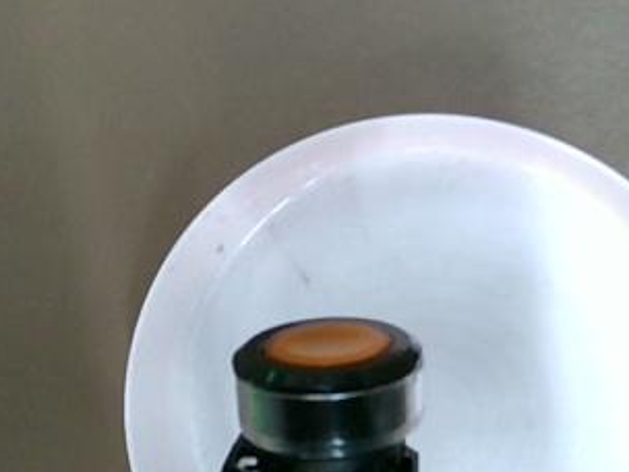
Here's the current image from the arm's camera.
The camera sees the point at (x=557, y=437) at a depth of 23 cm.
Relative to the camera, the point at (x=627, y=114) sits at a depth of 22 cm.
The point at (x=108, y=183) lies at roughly 26 cm from the camera.
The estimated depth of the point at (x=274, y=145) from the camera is 25 cm.
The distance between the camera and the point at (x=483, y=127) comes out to 22 cm.
